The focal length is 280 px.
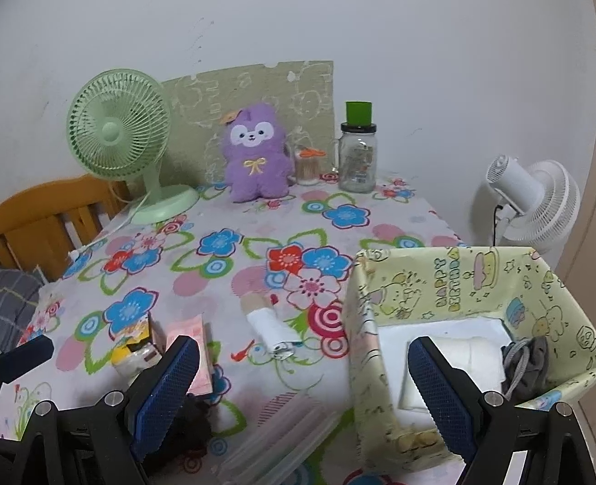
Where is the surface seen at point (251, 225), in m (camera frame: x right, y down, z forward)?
(-0.079, -0.029, 0.477)

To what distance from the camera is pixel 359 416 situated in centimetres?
15.6

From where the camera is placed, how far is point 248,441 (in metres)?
0.181

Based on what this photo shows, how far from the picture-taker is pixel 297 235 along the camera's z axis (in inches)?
17.33

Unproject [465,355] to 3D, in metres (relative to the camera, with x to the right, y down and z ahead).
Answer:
(0.139, 0.091, 0.190)

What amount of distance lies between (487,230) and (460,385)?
938 millimetres

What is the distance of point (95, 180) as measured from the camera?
59.7 cm

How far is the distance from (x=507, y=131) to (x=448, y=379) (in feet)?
2.860

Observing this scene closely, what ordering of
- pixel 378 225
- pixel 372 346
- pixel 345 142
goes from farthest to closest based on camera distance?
pixel 345 142
pixel 378 225
pixel 372 346

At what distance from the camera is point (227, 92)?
57.2cm

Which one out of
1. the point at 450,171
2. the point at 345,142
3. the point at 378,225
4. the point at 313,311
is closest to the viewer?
the point at 313,311

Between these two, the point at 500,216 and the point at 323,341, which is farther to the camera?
the point at 500,216

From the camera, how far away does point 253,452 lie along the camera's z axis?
0.172 m

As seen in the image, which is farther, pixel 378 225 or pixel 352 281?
pixel 378 225

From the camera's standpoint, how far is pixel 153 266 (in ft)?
1.307

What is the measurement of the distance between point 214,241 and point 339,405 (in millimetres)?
321

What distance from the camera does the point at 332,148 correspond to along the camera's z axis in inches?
25.90

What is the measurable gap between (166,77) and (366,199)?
1.780 feet

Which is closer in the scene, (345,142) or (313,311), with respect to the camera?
(313,311)

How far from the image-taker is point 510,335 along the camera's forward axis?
22.7cm

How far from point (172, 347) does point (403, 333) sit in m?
0.221

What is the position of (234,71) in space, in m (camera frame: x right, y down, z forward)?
(-0.146, -0.392, 0.545)

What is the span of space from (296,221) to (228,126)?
0.273 m
